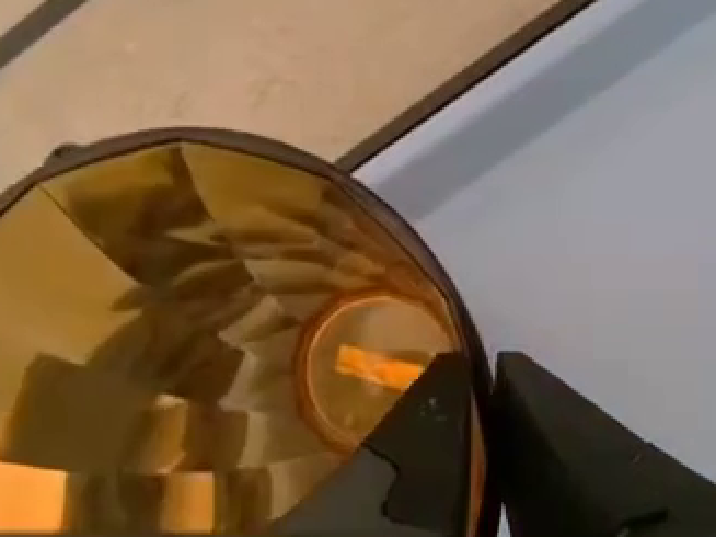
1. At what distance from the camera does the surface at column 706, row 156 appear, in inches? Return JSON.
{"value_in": 9.0}
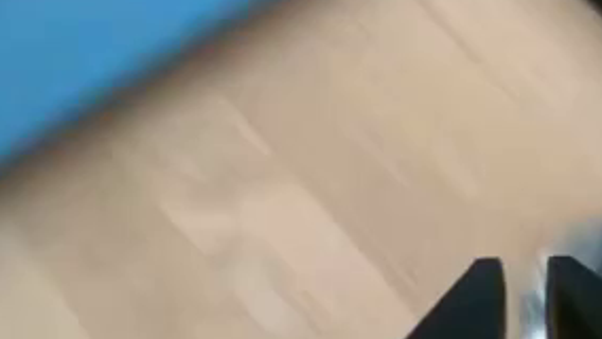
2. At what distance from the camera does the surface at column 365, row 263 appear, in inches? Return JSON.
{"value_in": 10.6}
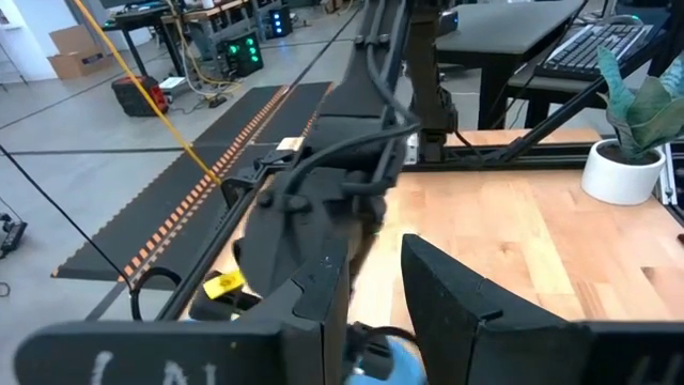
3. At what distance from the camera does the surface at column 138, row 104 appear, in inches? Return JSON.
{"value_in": 151.3}
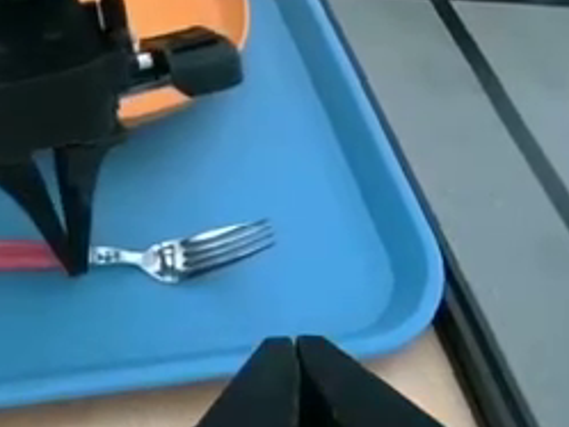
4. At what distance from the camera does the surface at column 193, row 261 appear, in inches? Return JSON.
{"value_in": 15.1}
